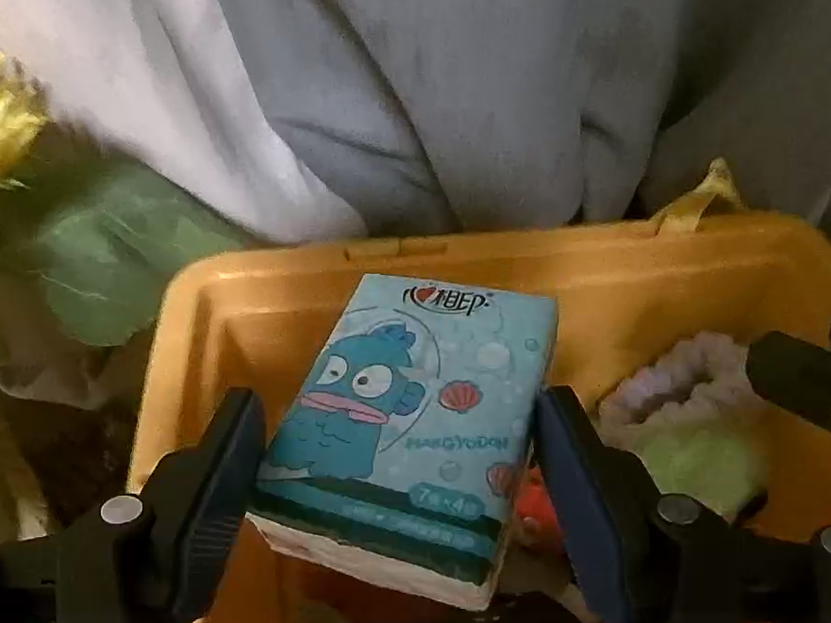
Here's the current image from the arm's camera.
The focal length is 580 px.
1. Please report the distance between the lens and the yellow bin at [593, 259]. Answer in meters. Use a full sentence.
The estimated depth of the yellow bin at [593, 259] from the camera is 0.227 meters.
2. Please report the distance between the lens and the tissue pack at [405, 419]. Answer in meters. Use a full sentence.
The estimated depth of the tissue pack at [405, 419] from the camera is 0.112 meters.
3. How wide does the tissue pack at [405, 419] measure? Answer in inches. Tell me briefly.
The tissue pack at [405, 419] is roughly 1.9 inches across.
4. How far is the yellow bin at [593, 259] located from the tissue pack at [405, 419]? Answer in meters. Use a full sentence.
The direct distance between the yellow bin at [593, 259] and the tissue pack at [405, 419] works out to 0.143 meters.
